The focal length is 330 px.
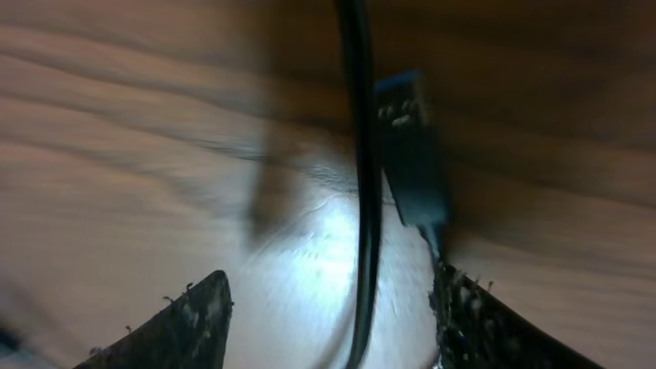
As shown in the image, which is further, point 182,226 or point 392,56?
point 182,226

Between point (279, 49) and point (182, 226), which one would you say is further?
point (182, 226)

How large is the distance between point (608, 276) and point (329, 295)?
8.4cm

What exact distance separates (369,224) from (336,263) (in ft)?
0.06

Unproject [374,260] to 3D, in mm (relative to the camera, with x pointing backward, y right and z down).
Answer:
(-106, 16, 25)

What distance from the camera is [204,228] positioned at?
0.11 meters

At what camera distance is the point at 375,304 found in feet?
0.37

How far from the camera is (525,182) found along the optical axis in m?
0.09

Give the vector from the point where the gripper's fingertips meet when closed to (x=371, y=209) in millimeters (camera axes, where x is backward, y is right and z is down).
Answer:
(-4, 14, -27)

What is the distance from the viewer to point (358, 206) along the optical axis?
0.324 feet

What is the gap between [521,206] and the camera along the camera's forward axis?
0.302 ft

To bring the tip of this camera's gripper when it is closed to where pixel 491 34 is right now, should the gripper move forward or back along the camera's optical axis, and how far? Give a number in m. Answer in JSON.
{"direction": "back", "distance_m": 0.018}

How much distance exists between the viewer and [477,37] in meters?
0.08

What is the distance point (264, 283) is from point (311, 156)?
50mm

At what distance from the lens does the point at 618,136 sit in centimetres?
8.2

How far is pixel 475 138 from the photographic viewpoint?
8.7 cm

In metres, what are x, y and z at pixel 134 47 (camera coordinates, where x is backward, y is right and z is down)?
(-0.089, -0.051, -0.037)

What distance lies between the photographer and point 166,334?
0.06m

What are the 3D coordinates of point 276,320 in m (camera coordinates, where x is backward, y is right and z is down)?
(-0.121, -0.018, 0.050)

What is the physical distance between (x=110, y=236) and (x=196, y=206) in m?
0.04

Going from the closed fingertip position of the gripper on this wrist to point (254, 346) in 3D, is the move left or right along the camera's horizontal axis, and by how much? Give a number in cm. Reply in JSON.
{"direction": "left", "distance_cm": 2.7}

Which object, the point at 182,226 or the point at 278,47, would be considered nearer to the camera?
the point at 278,47

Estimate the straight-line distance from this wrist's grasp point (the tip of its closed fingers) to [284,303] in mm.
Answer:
28

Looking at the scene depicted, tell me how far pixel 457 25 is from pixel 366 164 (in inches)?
1.59

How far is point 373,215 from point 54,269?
123mm
